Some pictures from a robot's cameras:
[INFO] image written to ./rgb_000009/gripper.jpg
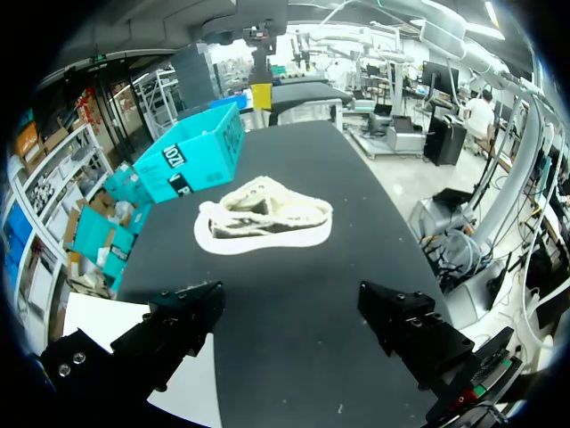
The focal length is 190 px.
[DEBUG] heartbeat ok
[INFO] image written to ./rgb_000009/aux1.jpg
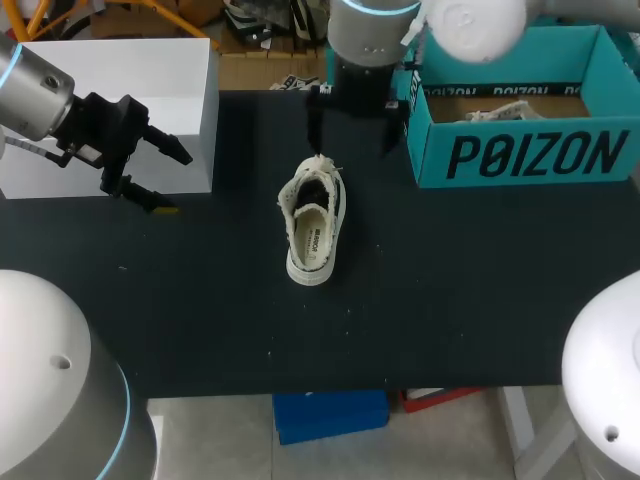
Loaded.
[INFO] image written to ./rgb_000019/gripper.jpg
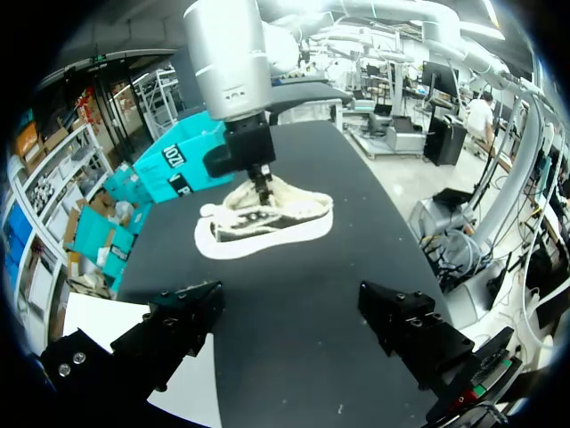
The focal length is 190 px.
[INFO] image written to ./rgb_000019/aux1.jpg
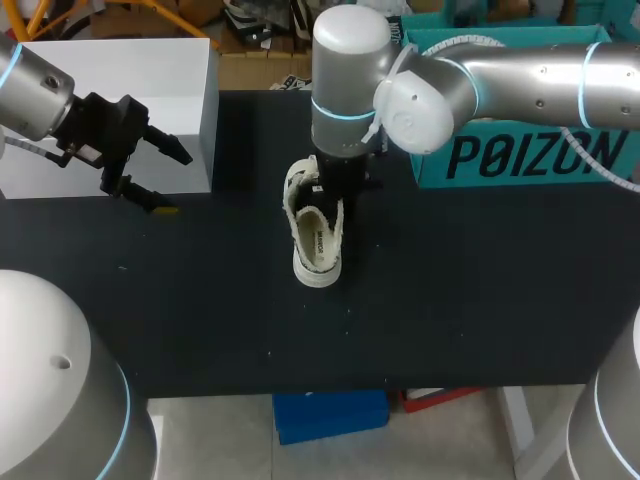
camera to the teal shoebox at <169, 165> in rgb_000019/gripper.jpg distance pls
420 millimeters
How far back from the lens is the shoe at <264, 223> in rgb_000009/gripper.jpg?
280 millimeters
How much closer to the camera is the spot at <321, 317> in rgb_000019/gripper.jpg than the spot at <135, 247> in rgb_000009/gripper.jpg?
142 millimeters
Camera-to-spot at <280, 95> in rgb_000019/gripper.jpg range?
1358 millimeters
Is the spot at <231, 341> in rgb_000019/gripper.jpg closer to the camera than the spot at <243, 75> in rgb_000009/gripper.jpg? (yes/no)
yes
